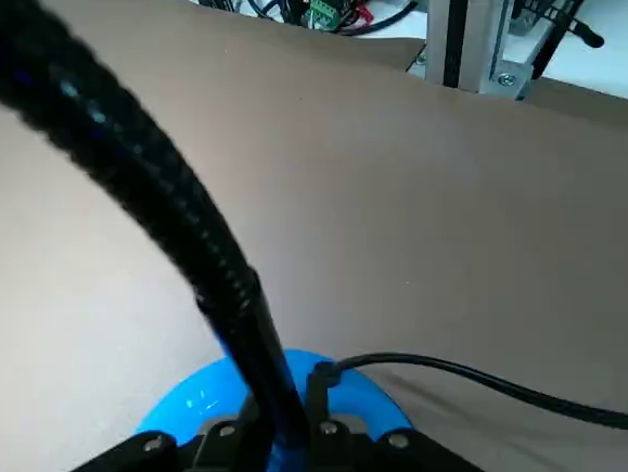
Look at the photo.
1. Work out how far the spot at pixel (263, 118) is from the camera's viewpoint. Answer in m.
~0.299 meters
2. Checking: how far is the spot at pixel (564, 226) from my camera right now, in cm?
~21.4 centimeters
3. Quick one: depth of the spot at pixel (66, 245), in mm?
~266 millimeters
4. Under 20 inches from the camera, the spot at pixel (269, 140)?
yes
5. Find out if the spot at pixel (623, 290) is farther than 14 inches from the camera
no
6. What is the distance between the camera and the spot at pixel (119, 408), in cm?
~20.1 centimeters
